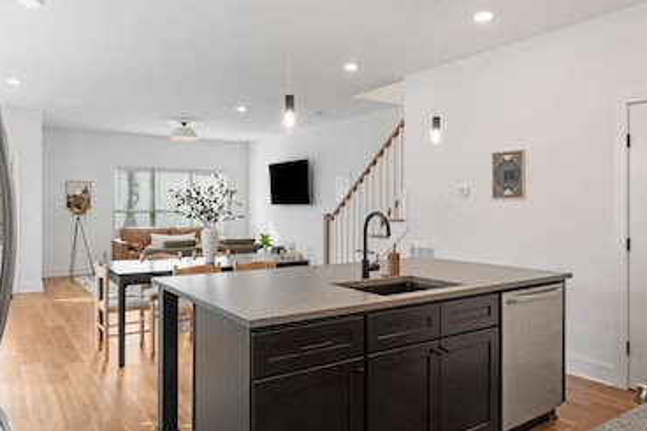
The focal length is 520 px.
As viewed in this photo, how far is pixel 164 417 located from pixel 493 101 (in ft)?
11.4

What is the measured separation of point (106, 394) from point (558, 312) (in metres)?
3.02

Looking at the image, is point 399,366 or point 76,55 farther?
point 76,55

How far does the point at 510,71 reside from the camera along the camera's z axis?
426cm

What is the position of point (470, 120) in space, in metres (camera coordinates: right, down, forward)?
(1.31, -0.85, 4.62)

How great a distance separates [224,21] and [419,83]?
2158 mm

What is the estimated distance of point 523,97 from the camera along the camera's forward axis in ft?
13.7

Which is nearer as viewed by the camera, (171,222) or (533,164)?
(533,164)

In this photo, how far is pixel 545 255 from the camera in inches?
159

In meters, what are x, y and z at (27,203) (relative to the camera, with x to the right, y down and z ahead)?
(-4.15, -0.18, 7.44)

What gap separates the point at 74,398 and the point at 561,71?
4208 millimetres

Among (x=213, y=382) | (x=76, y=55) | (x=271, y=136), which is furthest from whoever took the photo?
(x=271, y=136)

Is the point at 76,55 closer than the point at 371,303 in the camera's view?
No

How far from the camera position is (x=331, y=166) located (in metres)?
8.60

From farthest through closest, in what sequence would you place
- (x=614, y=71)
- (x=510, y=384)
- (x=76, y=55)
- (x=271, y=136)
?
(x=271, y=136) > (x=76, y=55) > (x=614, y=71) > (x=510, y=384)

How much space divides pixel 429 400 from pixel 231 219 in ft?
29.1

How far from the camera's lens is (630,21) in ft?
11.4

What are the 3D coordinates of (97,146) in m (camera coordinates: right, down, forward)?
(-4.14, -1.27, 9.67)

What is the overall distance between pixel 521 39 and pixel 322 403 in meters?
3.39

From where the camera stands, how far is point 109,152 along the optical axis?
9777 mm

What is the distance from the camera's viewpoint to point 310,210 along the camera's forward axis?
921cm

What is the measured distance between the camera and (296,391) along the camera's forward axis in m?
2.02

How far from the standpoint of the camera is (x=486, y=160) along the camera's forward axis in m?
4.48
